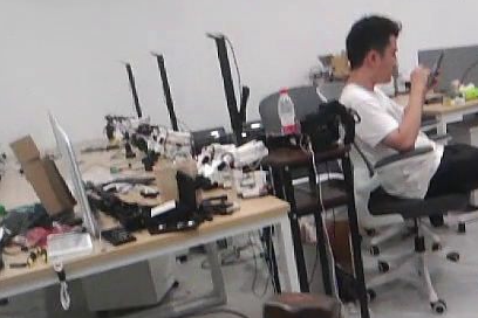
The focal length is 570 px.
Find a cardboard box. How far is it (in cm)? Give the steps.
Location: (41, 172)
Endpoints: (22, 138), (63, 210)
Size in pixels = √((63 - 22)² + (210 - 138)²) = 83 px
Physical size ≈ 28.5 cm
Distance from the camera = focal length · physical size / size in pixels = 570 · 28.5 / 83 = 195.7 cm
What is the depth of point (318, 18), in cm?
459.8
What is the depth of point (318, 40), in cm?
464.3
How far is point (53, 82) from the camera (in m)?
4.051
